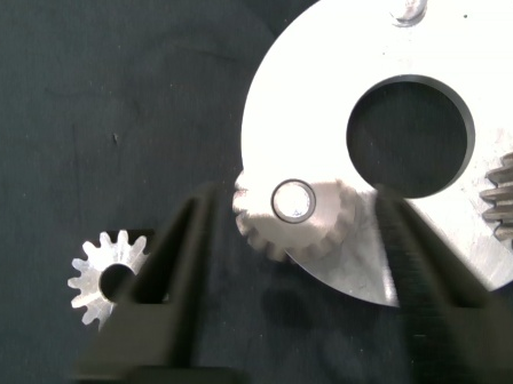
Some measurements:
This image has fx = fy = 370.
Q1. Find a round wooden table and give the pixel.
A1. no round wooden table in view

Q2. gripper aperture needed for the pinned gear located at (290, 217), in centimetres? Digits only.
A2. 2.5

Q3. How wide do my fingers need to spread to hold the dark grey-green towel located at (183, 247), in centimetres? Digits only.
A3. no dark grey-green towel visible

